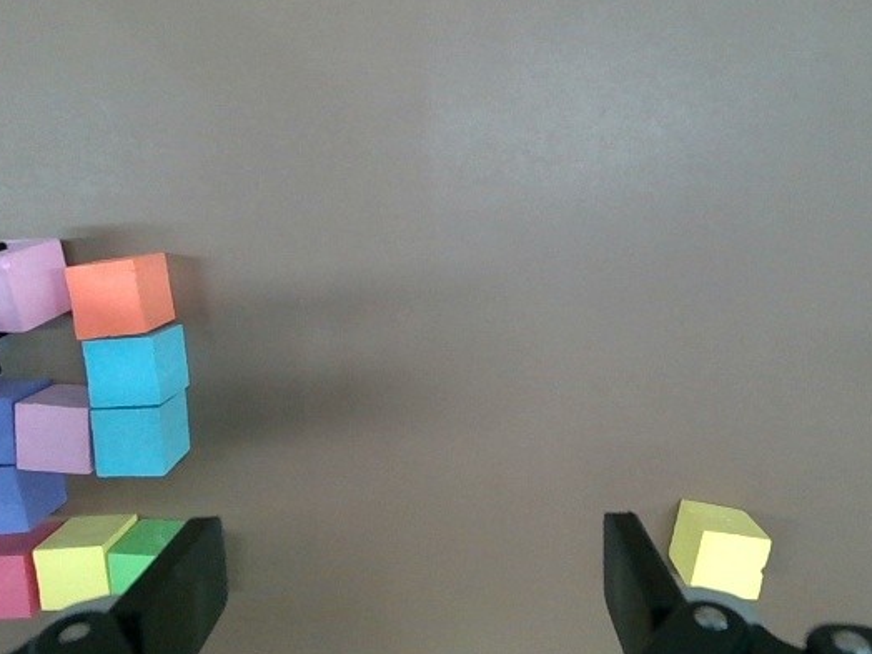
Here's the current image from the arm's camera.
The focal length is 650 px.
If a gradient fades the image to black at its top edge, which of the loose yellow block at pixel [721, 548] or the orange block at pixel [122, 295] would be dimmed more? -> the orange block
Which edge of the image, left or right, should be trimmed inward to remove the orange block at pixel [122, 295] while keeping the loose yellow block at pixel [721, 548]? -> left
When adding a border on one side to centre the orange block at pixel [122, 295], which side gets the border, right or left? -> left
